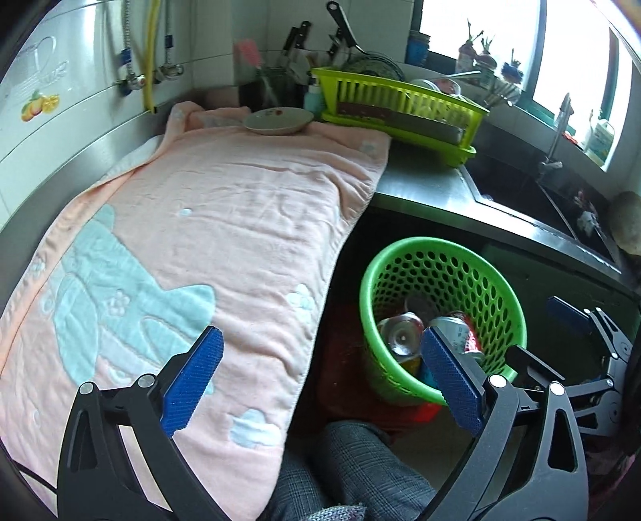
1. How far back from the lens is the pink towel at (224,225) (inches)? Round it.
12 in
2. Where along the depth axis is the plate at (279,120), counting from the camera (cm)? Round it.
58 cm
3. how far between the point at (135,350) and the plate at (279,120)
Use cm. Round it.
61 cm
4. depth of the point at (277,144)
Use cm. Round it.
49 cm
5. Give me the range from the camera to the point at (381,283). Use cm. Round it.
38 cm
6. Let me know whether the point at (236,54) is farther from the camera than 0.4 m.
yes
